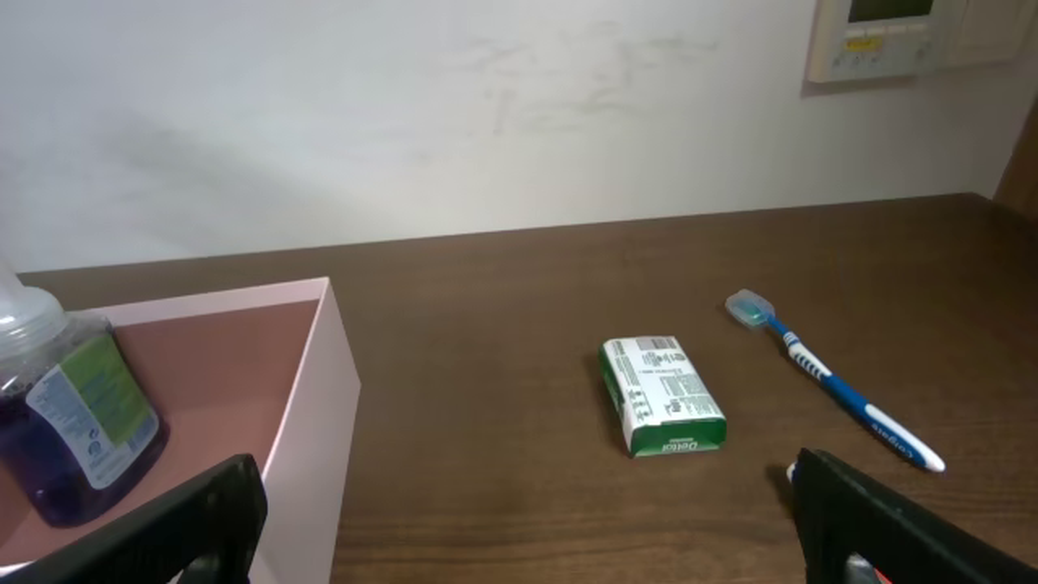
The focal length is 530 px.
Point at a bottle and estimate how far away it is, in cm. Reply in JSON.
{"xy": [85, 430], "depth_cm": 29.0}
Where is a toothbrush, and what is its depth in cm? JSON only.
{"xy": [751, 309], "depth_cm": 42.0}
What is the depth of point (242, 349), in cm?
35.6
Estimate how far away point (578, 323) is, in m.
0.45
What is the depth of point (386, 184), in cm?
59.9
